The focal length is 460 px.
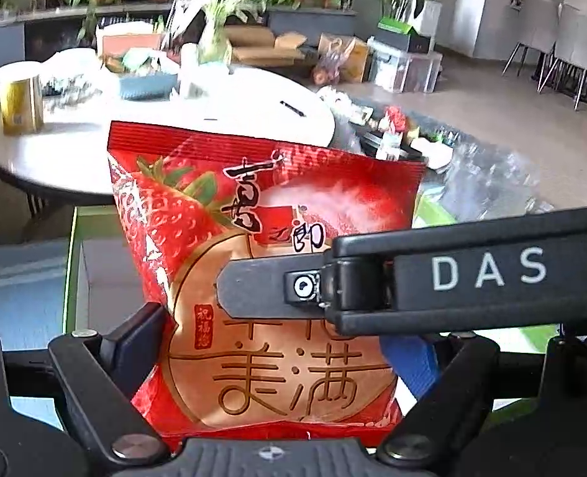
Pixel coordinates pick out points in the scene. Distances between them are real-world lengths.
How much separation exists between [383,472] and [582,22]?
4.376 m

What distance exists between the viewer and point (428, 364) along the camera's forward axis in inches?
4.09

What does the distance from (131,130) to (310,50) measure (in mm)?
2577

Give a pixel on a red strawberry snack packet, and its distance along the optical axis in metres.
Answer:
(194,263), 0.140 metres

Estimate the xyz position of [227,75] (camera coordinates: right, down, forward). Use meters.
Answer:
(-0.167, -0.411, 1.121)

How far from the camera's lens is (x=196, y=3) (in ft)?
3.698

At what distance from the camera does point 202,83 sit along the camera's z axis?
3.453ft

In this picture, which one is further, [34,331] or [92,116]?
[92,116]

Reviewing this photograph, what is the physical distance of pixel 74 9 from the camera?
1.839 meters

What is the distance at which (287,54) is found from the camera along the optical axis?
223.5 cm

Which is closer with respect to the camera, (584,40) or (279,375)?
(279,375)

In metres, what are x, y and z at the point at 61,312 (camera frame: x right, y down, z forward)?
(-0.162, 0.054, 0.296)

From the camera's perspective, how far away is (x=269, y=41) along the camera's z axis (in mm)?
2359

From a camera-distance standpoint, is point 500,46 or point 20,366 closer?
point 20,366

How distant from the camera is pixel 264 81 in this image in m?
1.127

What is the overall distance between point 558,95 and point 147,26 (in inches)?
160.67

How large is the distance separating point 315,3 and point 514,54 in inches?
103.58

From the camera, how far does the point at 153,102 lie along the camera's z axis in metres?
0.911
